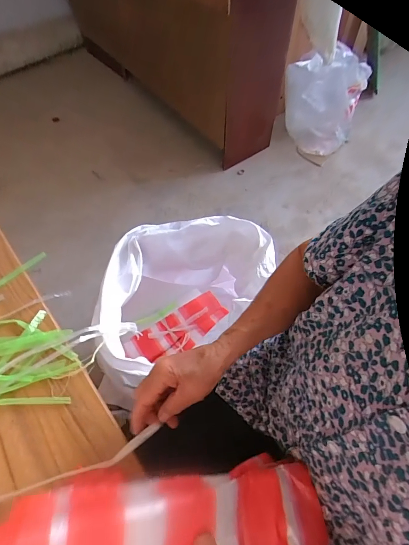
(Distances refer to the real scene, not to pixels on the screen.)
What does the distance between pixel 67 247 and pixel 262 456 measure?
3.005 feet

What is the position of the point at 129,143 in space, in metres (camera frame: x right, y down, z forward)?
(-0.268, -0.460, 1.147)

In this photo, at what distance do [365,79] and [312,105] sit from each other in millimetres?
171

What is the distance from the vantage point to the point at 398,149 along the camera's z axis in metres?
1.179

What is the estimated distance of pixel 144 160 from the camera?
3.936ft

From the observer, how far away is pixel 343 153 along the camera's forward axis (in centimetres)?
115.8

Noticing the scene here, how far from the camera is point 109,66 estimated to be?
1.461 metres

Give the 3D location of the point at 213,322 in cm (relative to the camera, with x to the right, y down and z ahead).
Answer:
(2.4, 12.9, 83.7)

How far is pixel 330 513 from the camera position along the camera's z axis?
12.92 inches

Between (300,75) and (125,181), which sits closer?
(300,75)

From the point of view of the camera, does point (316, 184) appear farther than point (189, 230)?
Yes

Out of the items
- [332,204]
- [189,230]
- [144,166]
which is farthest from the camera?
[144,166]

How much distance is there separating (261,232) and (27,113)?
4.063 feet

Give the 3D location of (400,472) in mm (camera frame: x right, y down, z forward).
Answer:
(149, 153, 246)

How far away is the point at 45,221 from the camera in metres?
1.086

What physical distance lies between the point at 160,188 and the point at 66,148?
426 millimetres

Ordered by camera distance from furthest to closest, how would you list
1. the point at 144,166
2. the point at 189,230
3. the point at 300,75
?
1. the point at 144,166
2. the point at 300,75
3. the point at 189,230

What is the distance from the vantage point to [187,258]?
2.380 ft

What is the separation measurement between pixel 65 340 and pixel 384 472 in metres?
0.406

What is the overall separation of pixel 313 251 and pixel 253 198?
785 millimetres

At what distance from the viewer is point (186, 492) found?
28.6 centimetres

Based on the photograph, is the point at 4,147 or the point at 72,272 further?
the point at 4,147

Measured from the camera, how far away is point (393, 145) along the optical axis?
117.8 centimetres
